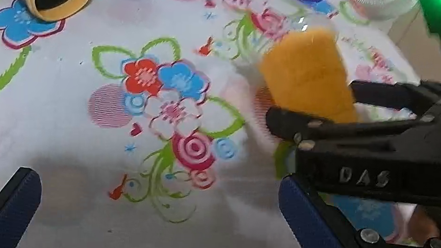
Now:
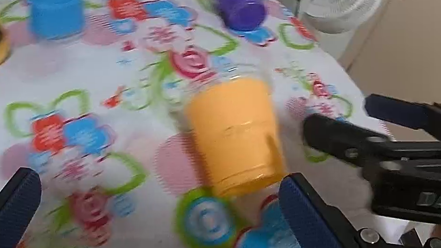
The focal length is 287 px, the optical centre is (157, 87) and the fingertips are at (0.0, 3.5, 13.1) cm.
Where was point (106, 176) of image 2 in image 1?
[206, 119]
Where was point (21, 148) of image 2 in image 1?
[112, 89]
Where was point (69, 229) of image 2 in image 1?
[171, 172]
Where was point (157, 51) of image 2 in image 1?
[238, 10]
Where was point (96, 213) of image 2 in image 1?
[199, 155]
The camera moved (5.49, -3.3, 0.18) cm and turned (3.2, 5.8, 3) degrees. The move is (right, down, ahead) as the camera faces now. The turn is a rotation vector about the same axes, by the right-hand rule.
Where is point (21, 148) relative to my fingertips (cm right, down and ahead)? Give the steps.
Same point in image 1: (112, 89)
Lens distortion: too large to triangulate
Depth by eye ≈ 20.8 cm
Right of the camera ≈ -10.9 cm
Down from the camera ≈ 4.8 cm
From the fingertips = (right, down, depth) - fingertips = (-10.9, 4.8, 20.8) - (0.0, 3.5, 13.1) = (-10.9, 1.3, 7.7) cm
Is that point where the fingertips would close? no
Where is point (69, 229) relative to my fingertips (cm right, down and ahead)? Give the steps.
Same point in image 1: (171, 172)
Lens distortion: too large to triangulate
Depth by eye ≈ 17.2 cm
Right of the camera ≈ -6.0 cm
Down from the camera ≈ 9.6 cm
From the fingertips = (right, down, depth) - fingertips = (-6.0, 9.6, 17.2) - (0.0, 3.5, 13.1) = (-6.0, 6.1, 4.1) cm
Is that point where the fingertips would close? no
